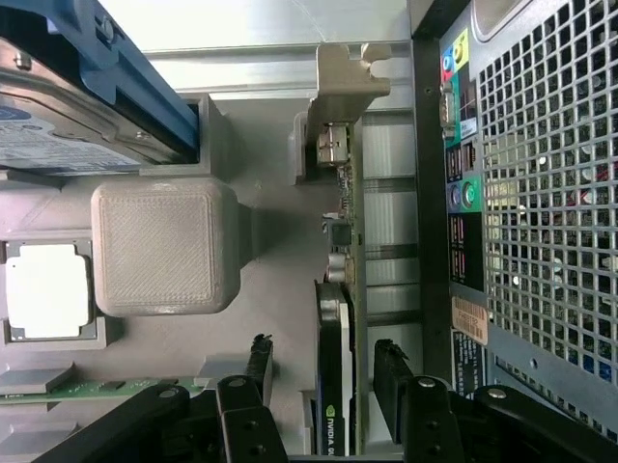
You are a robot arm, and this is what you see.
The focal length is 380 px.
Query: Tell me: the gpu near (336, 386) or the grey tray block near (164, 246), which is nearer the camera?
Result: grey tray block
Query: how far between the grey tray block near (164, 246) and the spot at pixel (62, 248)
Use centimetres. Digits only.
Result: 16.1
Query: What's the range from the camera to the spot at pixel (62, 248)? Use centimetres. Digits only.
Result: 20.1
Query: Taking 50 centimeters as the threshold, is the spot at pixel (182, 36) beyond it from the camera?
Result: No
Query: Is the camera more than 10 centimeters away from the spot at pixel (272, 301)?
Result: Yes
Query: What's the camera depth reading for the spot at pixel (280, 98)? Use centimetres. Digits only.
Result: 22.0
